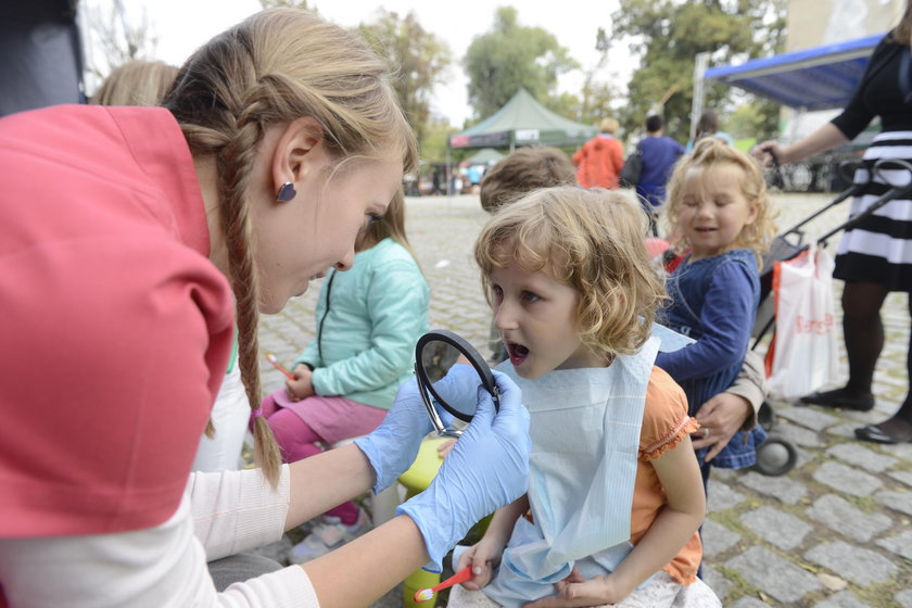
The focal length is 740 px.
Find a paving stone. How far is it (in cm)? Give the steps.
Location: (852, 562)
Edges: (808, 551), (894, 573)
Span in pixels = √((894 − 808)² + (573 − 551)²) = 89 px
True span ≈ 14.2 cm
Depth = focal length × true span ÷ span in pixels = 740 × 14.2 ÷ 89 = 118.1 cm
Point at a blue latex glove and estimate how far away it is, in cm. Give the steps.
Location: (475, 473)
Edges: (429, 554), (520, 393)
Span in pixels = √((520 − 429)² + (554 − 393)²) = 185 px
True span ≈ 19.7 cm
Depth = focal length × true span ÷ span in pixels = 740 × 19.7 ÷ 185 = 78.8 cm
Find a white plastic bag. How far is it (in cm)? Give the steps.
Location: (802, 326)
Edges: (796, 397), (811, 247)
Span in pixels = √((811 − 796)² + (397 − 247)²) = 151 px
True span ≈ 31.0 cm
Depth = focal length × true span ÷ span in pixels = 740 × 31.0 ÷ 151 = 151.9 cm
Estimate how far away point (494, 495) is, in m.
0.792
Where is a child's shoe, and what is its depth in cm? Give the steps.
Location: (328, 537)
Edges: (289, 557), (369, 518)
Span in pixels = √((369 − 289)² + (557 − 518)²) = 89 px
True span ≈ 15.3 cm
Depth = focal length × true span ÷ span in pixels = 740 × 15.3 ÷ 89 = 127.2 cm
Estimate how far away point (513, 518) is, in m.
0.981
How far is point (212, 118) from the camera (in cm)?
71.5
